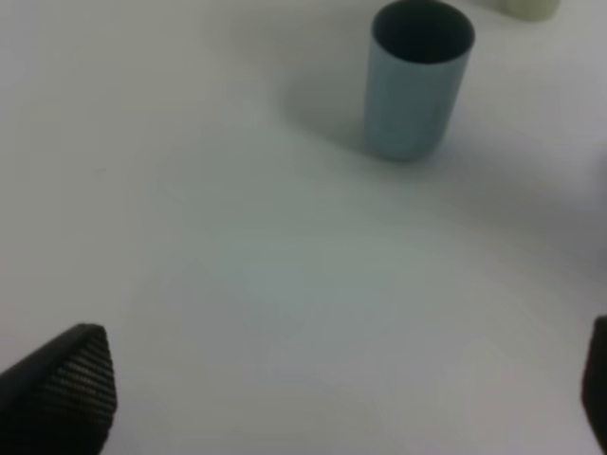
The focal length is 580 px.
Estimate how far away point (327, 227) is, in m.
0.386
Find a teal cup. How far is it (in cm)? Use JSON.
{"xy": [422, 38], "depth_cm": 40.4}
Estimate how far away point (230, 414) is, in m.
0.306
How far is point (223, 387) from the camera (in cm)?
31.5
